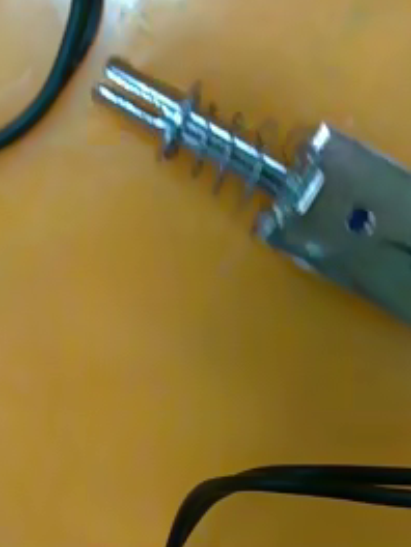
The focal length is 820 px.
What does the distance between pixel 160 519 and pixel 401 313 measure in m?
0.044

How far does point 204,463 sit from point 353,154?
4.5 cm

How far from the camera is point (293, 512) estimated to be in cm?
10.8

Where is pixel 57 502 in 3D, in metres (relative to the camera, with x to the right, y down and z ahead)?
(-0.020, 0.031, 0.108)

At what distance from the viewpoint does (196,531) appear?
10.8 cm

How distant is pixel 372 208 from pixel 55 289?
40 mm

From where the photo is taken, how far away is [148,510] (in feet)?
0.354

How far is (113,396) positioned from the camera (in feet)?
0.344

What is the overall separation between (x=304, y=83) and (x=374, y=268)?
0.080 feet

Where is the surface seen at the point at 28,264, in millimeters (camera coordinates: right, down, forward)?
(-22, -1, 102)

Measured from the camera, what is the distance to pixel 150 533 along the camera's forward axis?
0.109 metres

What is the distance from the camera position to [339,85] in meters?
0.098

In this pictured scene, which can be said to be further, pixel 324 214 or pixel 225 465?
pixel 225 465

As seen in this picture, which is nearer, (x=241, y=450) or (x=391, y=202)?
(x=391, y=202)

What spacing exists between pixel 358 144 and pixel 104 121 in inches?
1.19

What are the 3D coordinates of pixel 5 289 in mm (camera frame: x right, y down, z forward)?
(-25, 2, 102)

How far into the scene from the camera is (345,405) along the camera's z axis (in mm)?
105

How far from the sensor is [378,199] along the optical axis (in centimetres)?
8.6

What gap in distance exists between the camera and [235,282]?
0.102m

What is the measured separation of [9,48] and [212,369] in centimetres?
4.5
